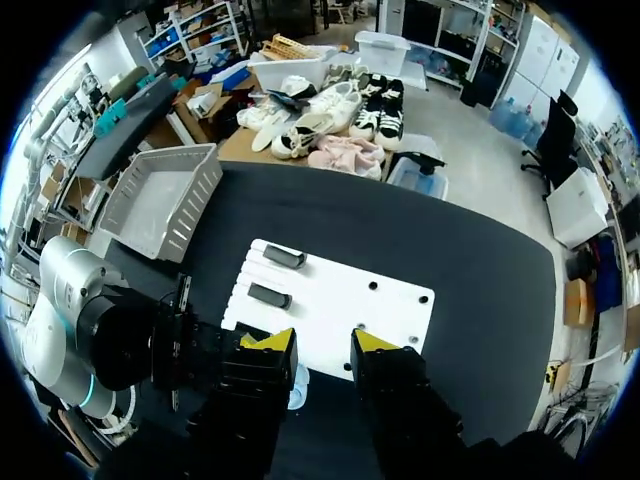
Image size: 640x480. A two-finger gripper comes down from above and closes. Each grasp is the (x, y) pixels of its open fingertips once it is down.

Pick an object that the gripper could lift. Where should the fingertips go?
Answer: [[268, 311], [278, 284]]

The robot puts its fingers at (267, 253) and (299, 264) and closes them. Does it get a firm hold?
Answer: No

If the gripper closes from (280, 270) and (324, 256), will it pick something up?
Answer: No

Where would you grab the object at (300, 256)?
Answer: [[282, 273], [291, 247]]

